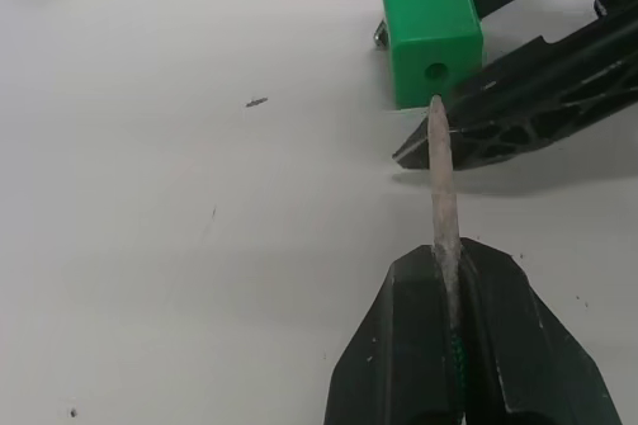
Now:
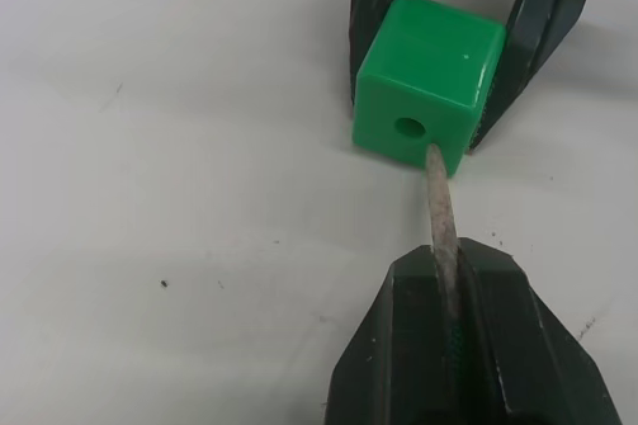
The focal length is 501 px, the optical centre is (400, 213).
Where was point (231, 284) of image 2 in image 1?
hidden
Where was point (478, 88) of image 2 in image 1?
moved
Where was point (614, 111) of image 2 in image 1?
out of view
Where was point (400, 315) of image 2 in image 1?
on the gripper
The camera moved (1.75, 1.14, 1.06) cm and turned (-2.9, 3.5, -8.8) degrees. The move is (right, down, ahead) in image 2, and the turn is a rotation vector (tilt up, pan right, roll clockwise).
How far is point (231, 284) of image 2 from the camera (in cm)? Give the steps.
In image 1: hidden, so can't triangulate
Depth ≈ 11.3 cm
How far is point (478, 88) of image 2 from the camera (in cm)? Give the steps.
In image 1: it moved, so can't triangulate
Depth ≈ 11.6 cm
